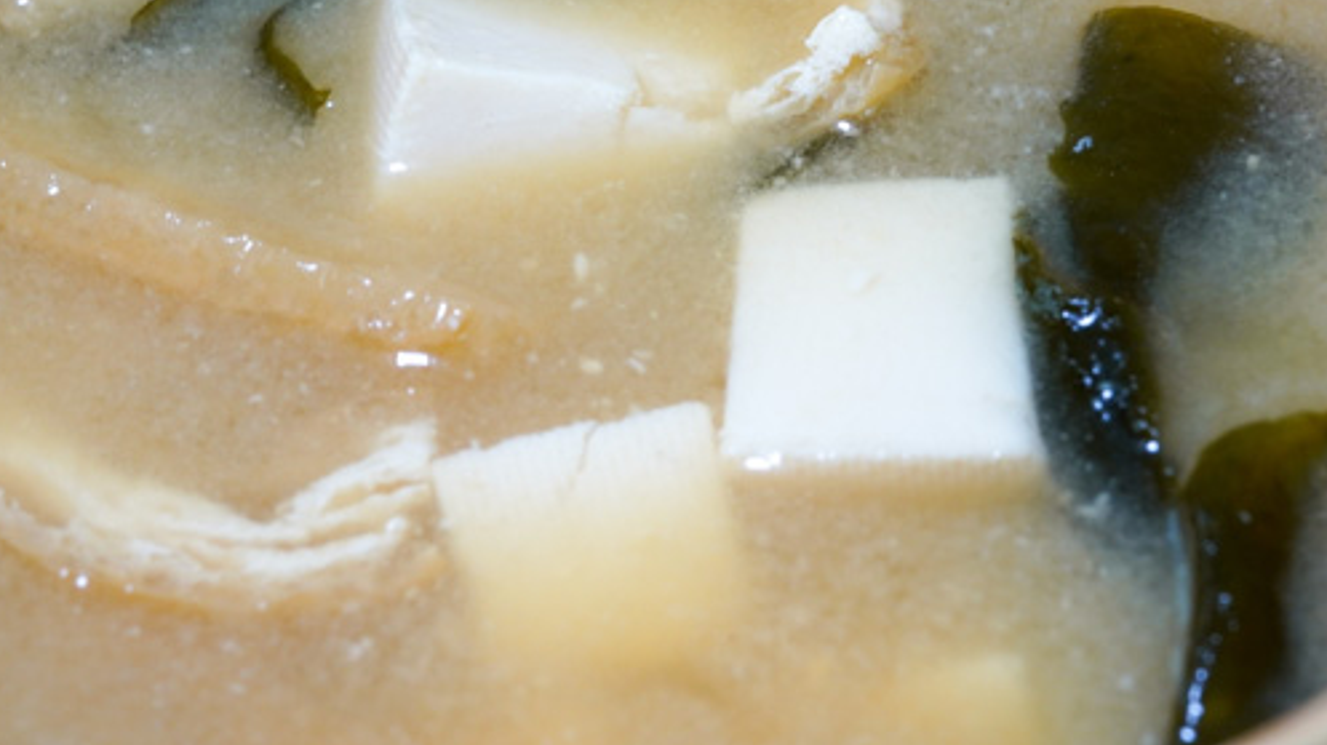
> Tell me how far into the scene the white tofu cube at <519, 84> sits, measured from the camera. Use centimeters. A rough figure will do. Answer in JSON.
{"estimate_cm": 18}
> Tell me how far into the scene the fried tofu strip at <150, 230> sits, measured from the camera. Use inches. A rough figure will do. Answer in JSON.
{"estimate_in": 7}
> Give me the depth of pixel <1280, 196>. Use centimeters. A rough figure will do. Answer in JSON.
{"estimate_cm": 17}
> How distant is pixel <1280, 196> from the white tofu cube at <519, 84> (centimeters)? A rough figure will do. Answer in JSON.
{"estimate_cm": 4}
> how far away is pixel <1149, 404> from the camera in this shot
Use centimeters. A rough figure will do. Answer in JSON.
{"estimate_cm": 16}
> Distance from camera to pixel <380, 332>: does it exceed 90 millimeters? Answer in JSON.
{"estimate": true}
